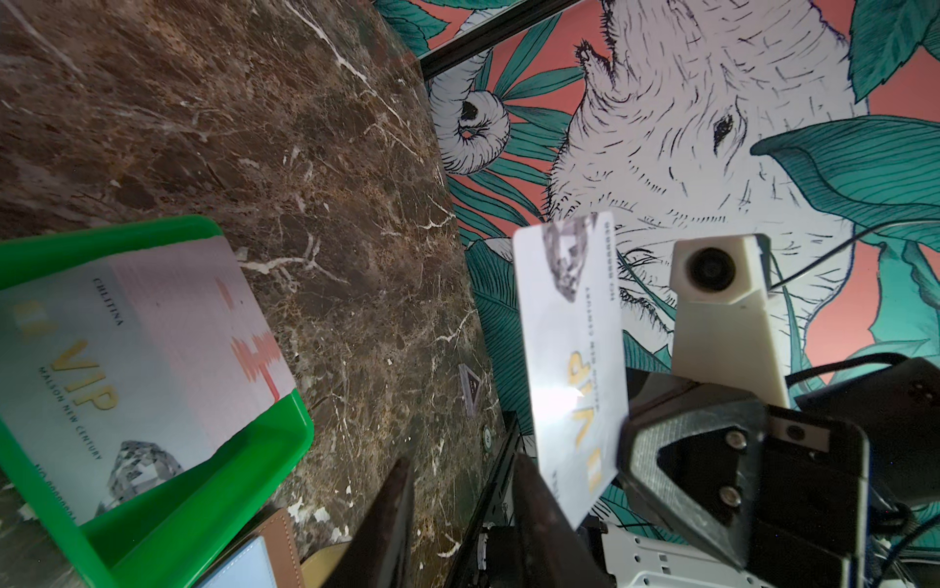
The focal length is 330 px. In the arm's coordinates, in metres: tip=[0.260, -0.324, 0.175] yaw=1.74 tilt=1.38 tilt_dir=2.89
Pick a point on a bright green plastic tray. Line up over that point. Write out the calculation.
Bright green plastic tray: at (154, 542)
Where the gripper would land: (129, 505)
Error right in the image ≈ 0.012 m
Error up in the image ≈ -0.012 m
Image right, in the arm's axes = (cos(yaw), sin(yaw)) = (cos(1.74), sin(1.74)) = (-0.168, 0.986)
Image up, in the arm's axes = (-sin(yaw), cos(yaw)) = (-0.986, -0.168)
Move = error right * image right + error up * image up = 0.012 * (-0.168, 0.986) + (-0.012) * (-0.986, -0.168) = (0.010, 0.014) m
Goal = tip + move = (0.260, -0.324) + (0.010, 0.014) = (0.270, -0.310) m
Distance to move = sqrt(0.010^2 + 0.014^2) = 0.017 m
Lined up before the move (within 0.02 m)? 0.017 < 0.02, so yes
